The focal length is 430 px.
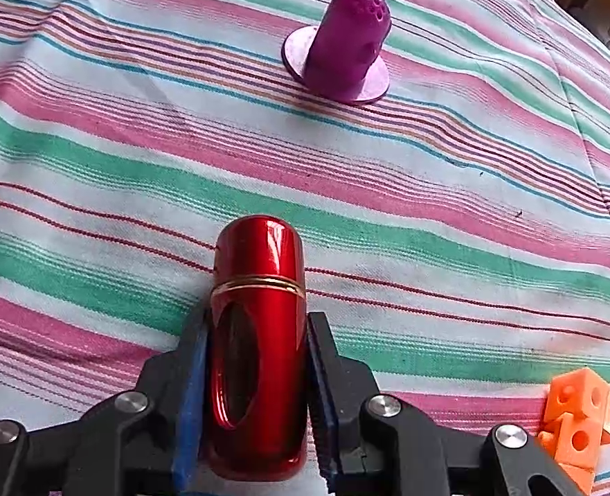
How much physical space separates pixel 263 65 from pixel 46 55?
0.100m

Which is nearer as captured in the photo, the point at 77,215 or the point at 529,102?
the point at 77,215

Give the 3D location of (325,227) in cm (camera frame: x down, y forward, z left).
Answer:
(-0.7, 15.4, -0.8)

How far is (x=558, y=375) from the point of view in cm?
15.6

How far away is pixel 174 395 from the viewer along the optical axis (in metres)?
0.081

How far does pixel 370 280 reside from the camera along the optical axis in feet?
0.492

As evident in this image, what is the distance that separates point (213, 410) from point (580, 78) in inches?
15.20

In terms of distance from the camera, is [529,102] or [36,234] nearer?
[36,234]

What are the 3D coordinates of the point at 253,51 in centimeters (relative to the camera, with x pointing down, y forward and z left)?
(-9.3, 18.5, 2.3)

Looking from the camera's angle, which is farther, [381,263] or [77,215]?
[381,263]

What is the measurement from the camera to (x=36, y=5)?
0.513 feet

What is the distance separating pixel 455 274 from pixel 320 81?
0.348 ft

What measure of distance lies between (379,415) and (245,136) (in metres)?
0.119

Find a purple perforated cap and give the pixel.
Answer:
[345, 46]

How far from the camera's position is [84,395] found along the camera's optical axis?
0.337ft

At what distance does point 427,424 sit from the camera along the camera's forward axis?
7.8 centimetres

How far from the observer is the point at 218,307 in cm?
10.9

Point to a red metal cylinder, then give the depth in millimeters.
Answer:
[258, 337], 103 millimeters

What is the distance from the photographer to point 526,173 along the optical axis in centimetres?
20.9
